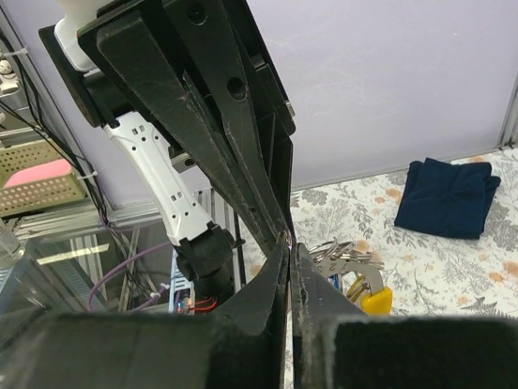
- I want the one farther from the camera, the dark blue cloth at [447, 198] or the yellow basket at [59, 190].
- The yellow basket.
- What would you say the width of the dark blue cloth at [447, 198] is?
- About 17.0 cm.
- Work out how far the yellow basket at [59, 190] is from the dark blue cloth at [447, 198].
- About 88.6 cm.
